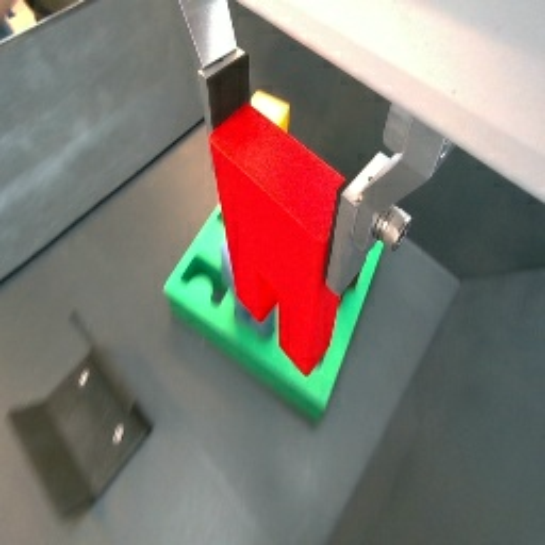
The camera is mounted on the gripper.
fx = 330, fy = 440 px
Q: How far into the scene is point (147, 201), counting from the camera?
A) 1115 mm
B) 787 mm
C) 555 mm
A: C
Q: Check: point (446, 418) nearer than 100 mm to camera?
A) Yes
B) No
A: B
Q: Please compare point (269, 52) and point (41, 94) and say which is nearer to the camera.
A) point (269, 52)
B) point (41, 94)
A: B
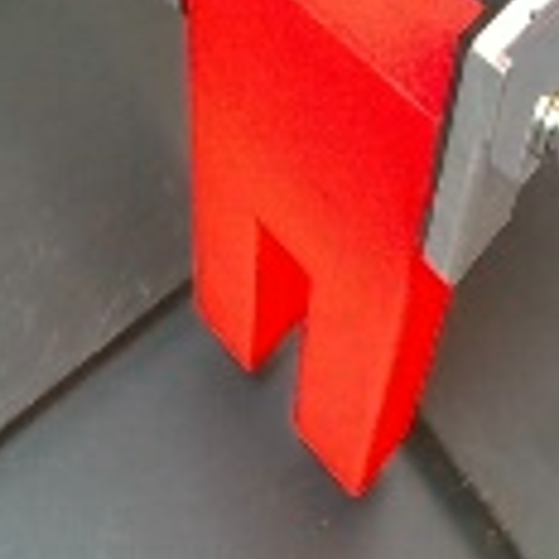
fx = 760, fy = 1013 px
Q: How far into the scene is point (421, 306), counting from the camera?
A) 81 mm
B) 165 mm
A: B
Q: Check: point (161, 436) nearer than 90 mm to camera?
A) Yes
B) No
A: B
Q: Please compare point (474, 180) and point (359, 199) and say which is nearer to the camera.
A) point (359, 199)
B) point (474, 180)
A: B
